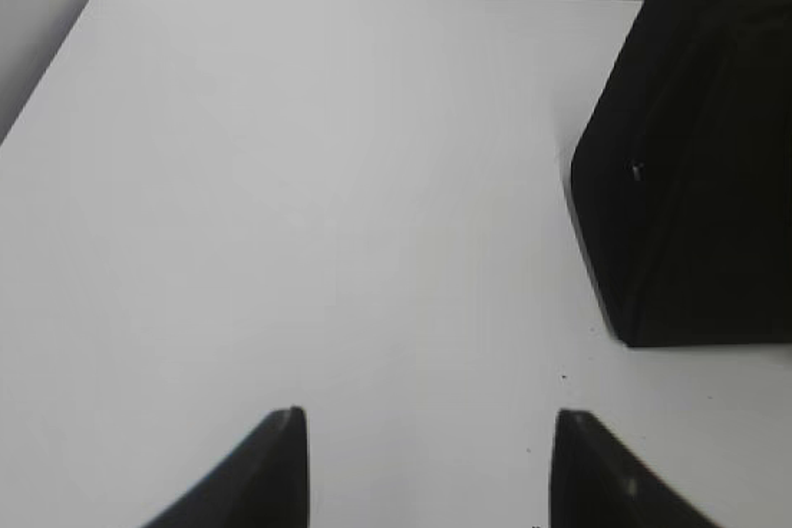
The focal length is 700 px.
hand lateral shift for the bag near 718,167 (inches): right: 5.7
the bag near 718,167 offset from the fingertips along pointing direction (inches): 9.7
